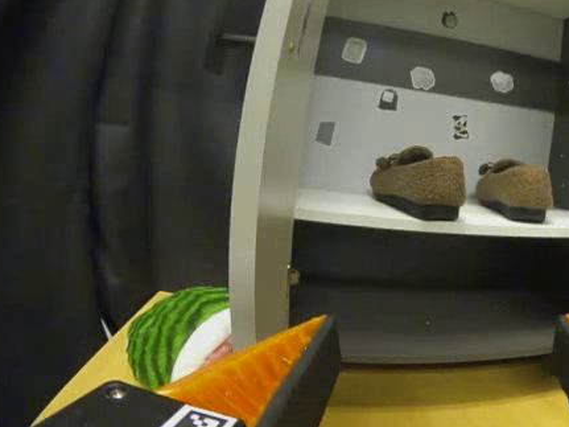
The range from the camera to the spot at pixel (539, 377) is 55 centimetres.
The camera depth at the spot at pixel (202, 48) is 75 centimetres.
How much farther the spot at pixel (143, 286) is than the spot at pixel (223, 405) from the camera: 77 centimetres.
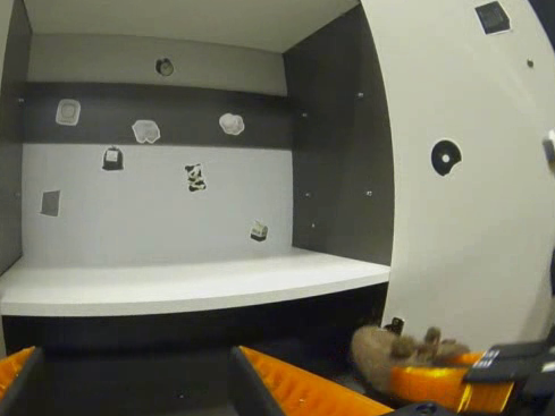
The range from the camera to the spot at pixel (250, 129) is 65 centimetres.
The camera depth at the spot at pixel (373, 243) is 52 centimetres.
How much farther the spot at pixel (418, 125) is than the spot at pixel (16, 383) from the camera: 34 centimetres.
